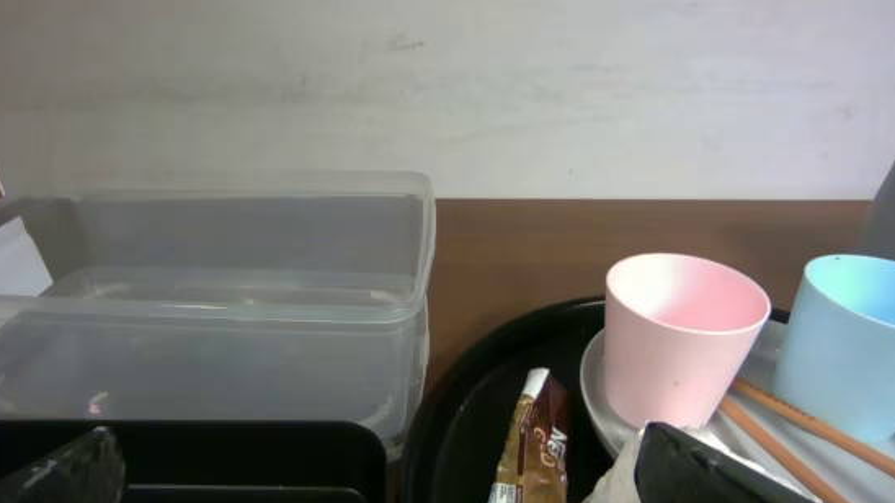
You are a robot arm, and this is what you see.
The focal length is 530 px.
How far ahead, along the approach direction, is the blue cup near (838, 379) from the gripper fingers?
around 14.8 centimeters
What's the forward offset of the pink cup near (686, 307) from the fingertips along the tool axis?
around 18.9 centimeters
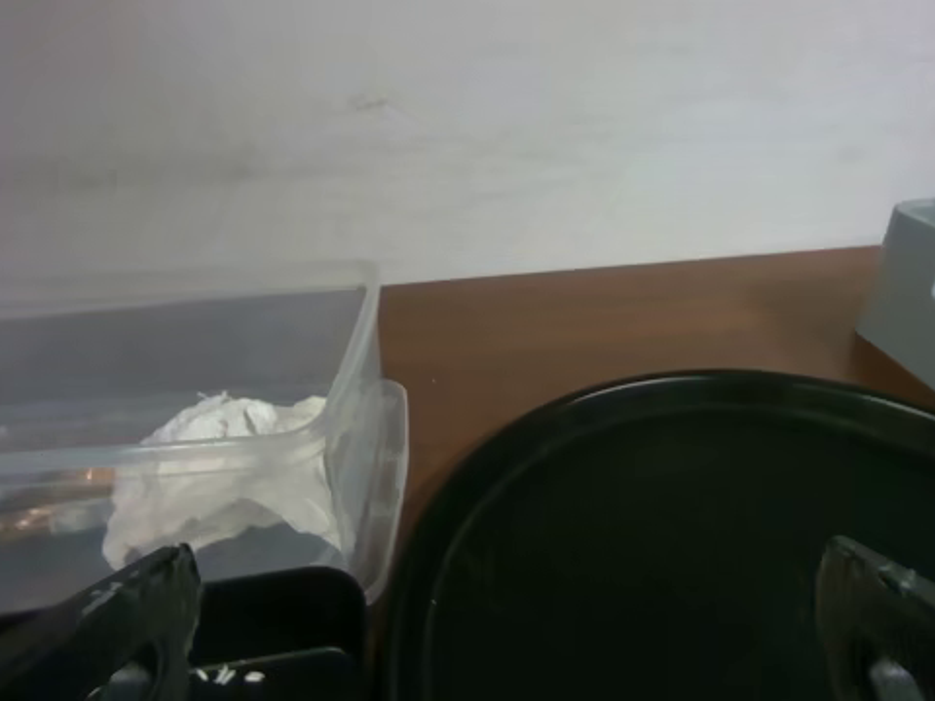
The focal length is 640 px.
How far ahead, along the approach direction, is the white napkin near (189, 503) from the gripper fingers?
around 16.1 centimeters
